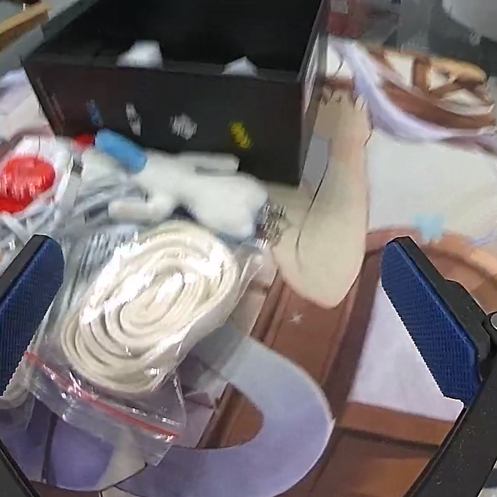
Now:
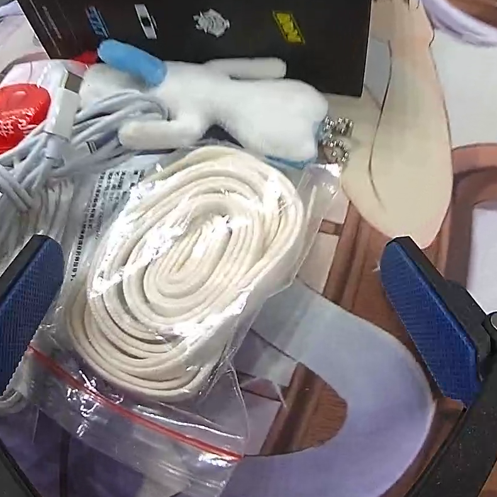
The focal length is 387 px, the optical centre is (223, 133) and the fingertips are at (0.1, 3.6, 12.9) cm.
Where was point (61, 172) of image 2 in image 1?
[62, 233]
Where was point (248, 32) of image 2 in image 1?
[210, 135]
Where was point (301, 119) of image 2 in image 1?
[244, 207]
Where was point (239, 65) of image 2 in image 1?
[203, 158]
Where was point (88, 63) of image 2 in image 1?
[85, 144]
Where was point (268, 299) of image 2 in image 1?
[208, 333]
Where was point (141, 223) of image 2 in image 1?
[120, 274]
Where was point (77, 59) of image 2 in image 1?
[76, 139]
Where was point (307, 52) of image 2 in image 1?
[257, 151]
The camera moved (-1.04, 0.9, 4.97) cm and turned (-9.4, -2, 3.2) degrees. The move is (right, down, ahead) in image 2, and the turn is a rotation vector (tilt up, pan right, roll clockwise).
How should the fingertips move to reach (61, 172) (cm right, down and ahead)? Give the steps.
In image 1: (62, 233)
Lens distortion: too large to triangulate
Depth ≈ 12.5 cm
Right of the camera ≈ -5.6 cm
Down from the camera ≈ 1.4 cm
Offset = (right, down, depth) - fingertips = (-5.6, 1.4, 12.5) - (0.1, 3.6, 12.9) = (-5.7, -2.2, -0.4) cm
Is that point where the fingertips would close? no
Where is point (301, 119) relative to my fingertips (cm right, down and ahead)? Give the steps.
In image 1: (244, 207)
Lens distortion: small
With the camera's turn undone = (244, 207) rotated by (9.4, 2, -3.2) degrees = (259, 141)
Parallax in x = 259 - 301 = -42 px
Pixels from centre = 259 - 223 = 36 px
Depth = (focal length · move right - pixels from centre · move ahead) / parallax = (387 · (-1.04) - 36 · 4.97) / (-42) = (-402.48 - 178.92) / (-42) = -581.4 / (-42) = 13.8 cm
Right of the camera = (x - centre x) · depth / focal length = (301 - 223) · 13.8 / 387 = 2.8 cm
Down from the camera = (y - centre y) · depth / focal length = (119 - 133) · 13.8 / 387 = -0.5 cm
Offset = (right, down, depth) - fingertips = (2.8, -0.5, 13.8) - (0.1, 3.6, 12.9) = (2.7, -4.1, 0.9) cm
Is that point where the fingertips would close? no
